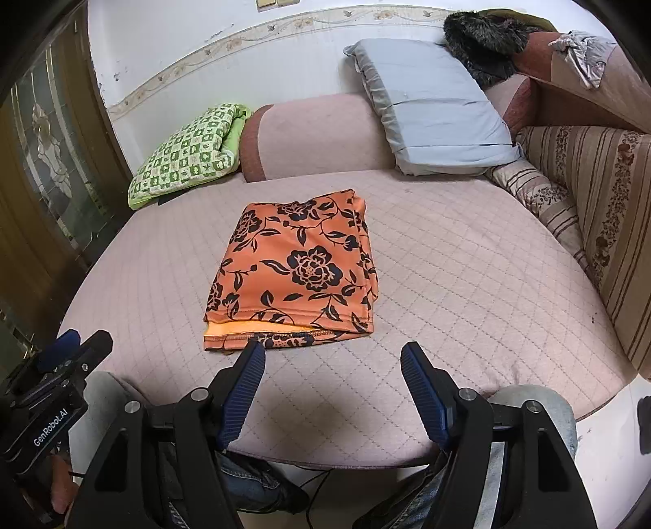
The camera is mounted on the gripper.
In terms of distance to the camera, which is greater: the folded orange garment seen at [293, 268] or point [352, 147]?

Point [352, 147].

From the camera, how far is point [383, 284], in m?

Approx. 0.388 m.

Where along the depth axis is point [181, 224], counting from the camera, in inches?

Approx. 23.8 in.

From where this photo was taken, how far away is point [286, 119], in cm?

Approx. 66.7 cm.

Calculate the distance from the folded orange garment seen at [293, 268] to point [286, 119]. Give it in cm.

Approx. 57.7 cm.

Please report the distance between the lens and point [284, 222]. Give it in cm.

Approx. 39.0 cm.

